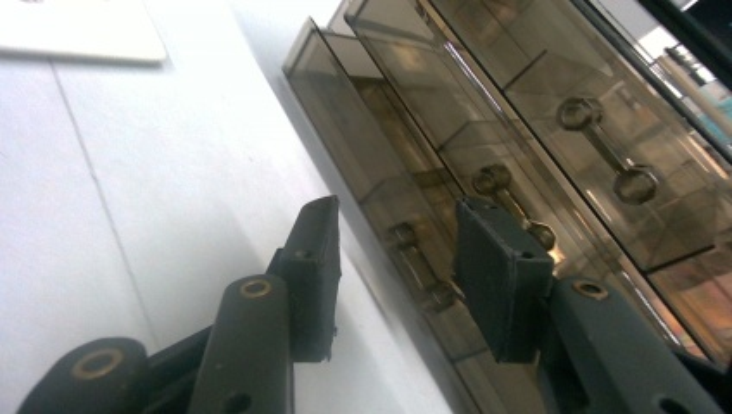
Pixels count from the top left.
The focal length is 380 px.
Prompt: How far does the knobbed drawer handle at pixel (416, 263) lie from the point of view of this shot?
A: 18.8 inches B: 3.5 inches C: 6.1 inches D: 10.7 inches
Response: C

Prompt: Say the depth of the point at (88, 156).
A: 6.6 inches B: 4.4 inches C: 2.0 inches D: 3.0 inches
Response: B

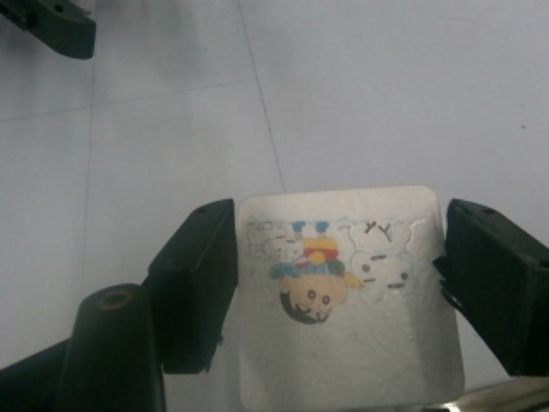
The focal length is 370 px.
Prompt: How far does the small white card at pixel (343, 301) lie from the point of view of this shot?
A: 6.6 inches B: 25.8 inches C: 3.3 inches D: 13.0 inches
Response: C

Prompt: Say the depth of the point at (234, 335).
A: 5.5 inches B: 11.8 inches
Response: A

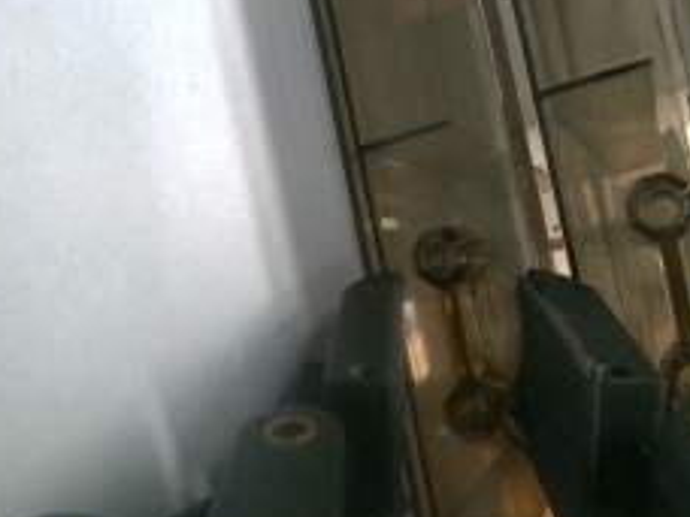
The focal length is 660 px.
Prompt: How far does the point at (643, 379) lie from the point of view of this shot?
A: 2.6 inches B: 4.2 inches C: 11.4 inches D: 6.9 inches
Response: A

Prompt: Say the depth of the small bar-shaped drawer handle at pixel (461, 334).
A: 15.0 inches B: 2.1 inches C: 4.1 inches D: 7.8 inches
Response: C

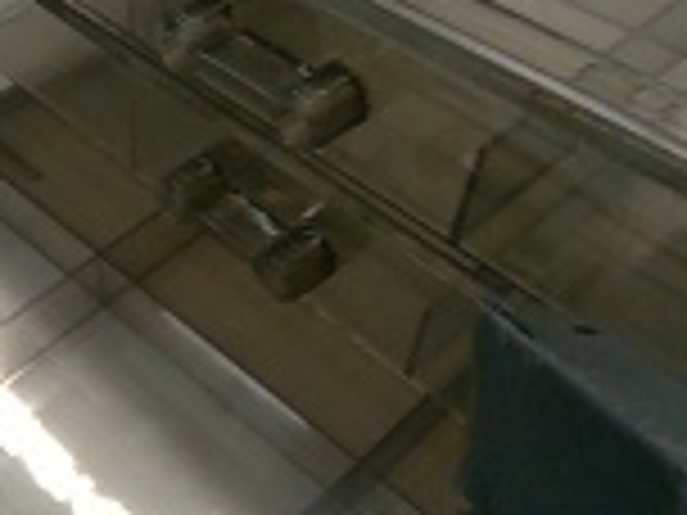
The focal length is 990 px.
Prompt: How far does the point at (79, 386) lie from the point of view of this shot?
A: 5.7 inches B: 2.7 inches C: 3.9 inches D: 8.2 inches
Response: D

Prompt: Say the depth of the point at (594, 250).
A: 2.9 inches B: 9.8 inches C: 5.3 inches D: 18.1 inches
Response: C

